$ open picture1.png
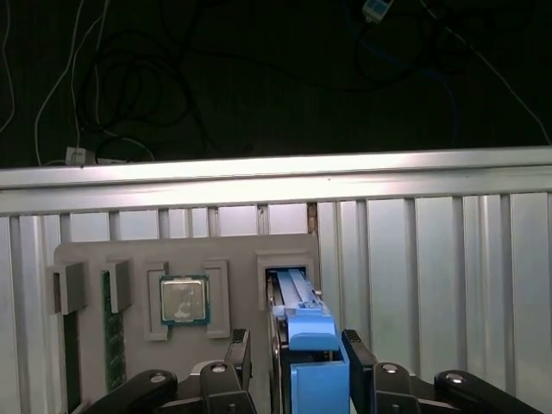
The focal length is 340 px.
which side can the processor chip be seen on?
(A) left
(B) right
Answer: A
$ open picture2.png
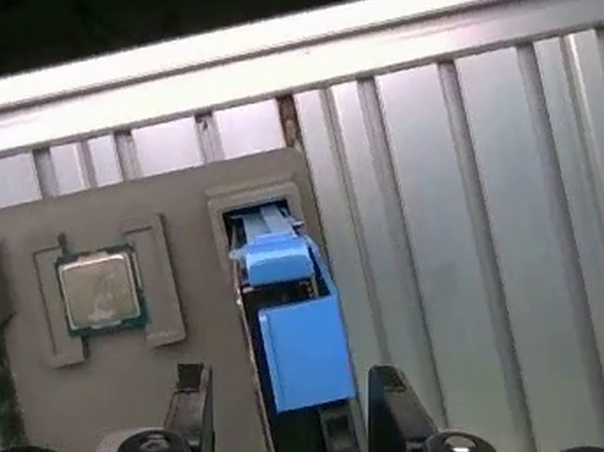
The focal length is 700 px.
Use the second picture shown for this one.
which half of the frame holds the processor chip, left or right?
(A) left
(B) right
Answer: A
